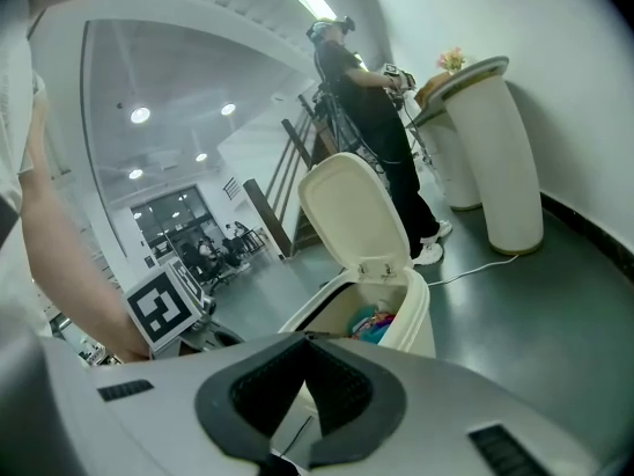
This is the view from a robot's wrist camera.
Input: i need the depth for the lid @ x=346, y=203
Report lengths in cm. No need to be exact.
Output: 32 centimetres
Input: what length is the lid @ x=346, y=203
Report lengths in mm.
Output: 247 millimetres
